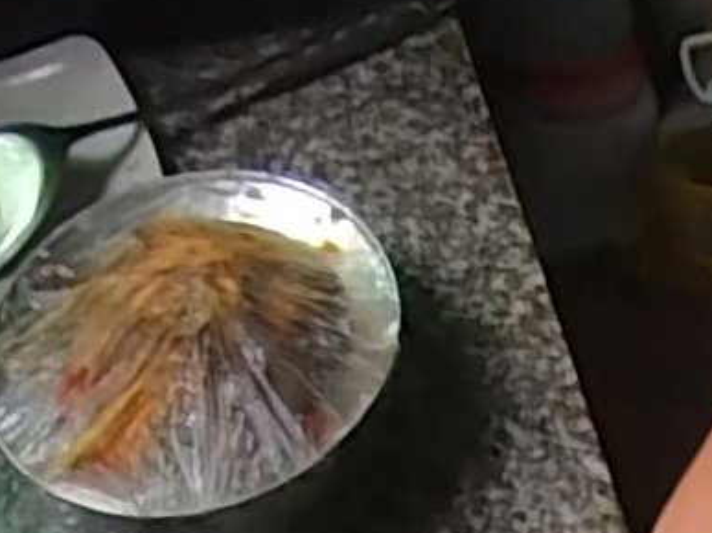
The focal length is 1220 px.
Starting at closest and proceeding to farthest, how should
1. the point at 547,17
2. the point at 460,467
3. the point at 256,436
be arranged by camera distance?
1. the point at 256,436
2. the point at 460,467
3. the point at 547,17

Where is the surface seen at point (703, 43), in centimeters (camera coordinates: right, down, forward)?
(42.8, -27.5, 151.3)

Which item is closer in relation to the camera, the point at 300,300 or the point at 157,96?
the point at 300,300

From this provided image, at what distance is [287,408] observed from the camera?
0.510m

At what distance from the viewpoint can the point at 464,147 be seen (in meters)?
0.718

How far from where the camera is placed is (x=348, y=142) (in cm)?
73.1

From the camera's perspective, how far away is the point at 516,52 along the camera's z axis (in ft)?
4.684

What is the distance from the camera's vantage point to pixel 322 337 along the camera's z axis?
528 mm

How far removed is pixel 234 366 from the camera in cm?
51.0

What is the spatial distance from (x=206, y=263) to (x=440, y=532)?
160 millimetres

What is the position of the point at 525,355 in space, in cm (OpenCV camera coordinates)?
(8.5, 4.5, 60.8)

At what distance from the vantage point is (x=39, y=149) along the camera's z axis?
2.323 feet

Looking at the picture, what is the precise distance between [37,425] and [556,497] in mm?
235

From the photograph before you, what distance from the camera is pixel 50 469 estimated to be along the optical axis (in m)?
0.511

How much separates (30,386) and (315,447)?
13.5cm

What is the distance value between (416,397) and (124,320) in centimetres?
15.3

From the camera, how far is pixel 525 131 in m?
1.466

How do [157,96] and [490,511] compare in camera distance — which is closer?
[490,511]

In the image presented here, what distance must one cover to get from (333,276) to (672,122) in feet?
3.411

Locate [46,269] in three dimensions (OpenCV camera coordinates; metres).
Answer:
(-0.150, 0.001, 0.591)

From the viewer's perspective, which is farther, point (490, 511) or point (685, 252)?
point (685, 252)

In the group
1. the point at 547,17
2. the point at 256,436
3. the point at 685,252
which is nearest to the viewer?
the point at 256,436

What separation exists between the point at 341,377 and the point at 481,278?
0.152 m
